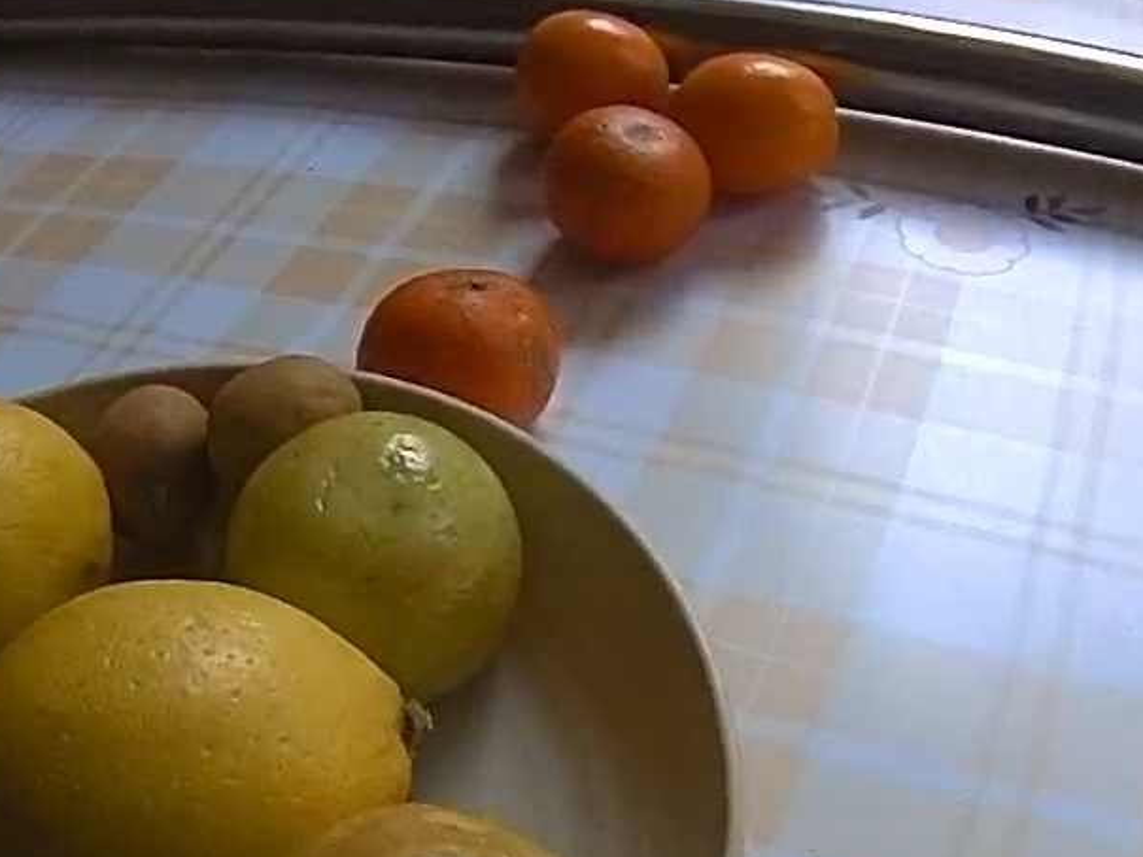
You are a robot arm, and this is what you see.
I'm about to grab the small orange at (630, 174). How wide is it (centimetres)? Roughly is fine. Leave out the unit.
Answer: 4
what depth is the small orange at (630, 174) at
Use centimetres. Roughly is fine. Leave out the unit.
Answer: 30
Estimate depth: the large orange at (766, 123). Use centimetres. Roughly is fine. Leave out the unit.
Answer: 31
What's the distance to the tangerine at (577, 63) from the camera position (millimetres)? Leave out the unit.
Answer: 328
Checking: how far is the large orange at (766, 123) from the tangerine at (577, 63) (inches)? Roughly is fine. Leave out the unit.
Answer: 2
